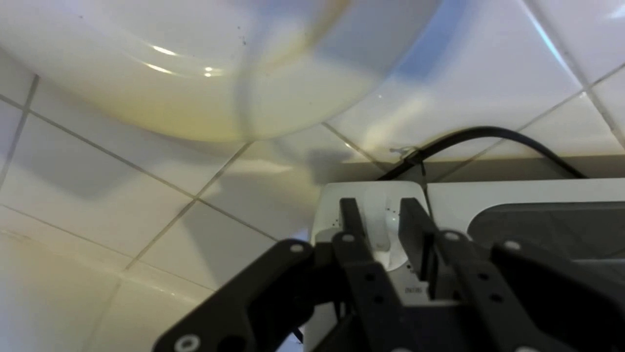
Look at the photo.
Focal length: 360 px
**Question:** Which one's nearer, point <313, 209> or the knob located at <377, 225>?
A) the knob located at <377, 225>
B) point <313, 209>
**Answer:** A) the knob located at <377, 225>

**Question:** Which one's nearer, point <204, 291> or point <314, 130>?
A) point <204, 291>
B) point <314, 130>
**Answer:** B) point <314, 130>

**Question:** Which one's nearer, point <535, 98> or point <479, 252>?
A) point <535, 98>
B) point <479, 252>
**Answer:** B) point <479, 252>

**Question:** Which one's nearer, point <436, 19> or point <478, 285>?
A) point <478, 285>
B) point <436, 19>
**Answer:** A) point <478, 285>

